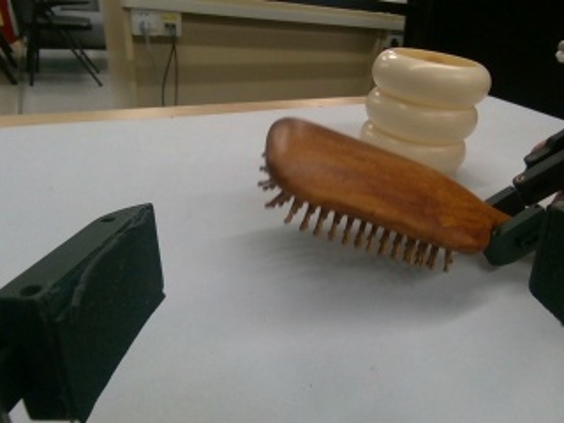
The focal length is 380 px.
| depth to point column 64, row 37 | 301 cm. |
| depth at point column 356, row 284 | 22 cm. |
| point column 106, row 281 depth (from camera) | 7 cm. |
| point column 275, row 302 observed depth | 20 cm. |
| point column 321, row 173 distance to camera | 19 cm. |
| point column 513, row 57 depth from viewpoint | 113 cm. |
